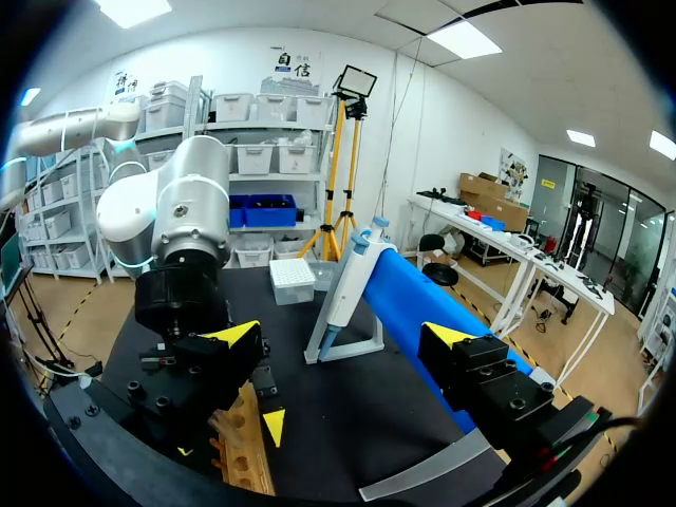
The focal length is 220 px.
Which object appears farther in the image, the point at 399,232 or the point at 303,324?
the point at 399,232

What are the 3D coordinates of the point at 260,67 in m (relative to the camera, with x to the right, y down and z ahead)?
(-0.825, -1.801, 1.577)

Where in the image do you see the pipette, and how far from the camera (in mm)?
[354,274], 248 mm

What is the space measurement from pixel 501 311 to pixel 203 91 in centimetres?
301.2

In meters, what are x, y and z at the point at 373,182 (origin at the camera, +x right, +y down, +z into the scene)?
(0.354, -0.747, 2.491)

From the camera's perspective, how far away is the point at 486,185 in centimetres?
267.5

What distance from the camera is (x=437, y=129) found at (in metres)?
2.49

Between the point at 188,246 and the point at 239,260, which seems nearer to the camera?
the point at 188,246

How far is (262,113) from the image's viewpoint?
142.3cm

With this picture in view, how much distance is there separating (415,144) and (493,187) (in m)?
1.52

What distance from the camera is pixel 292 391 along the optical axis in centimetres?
32.0

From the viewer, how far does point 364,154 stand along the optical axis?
2326mm

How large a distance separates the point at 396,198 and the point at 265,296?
2.42m

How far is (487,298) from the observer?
1.99 metres

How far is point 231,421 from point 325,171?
214.0cm

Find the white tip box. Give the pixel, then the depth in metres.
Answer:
(290, 280), 0.538 metres

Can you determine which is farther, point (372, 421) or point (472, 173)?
point (472, 173)

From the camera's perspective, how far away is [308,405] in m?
0.30

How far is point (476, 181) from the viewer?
2.60 metres
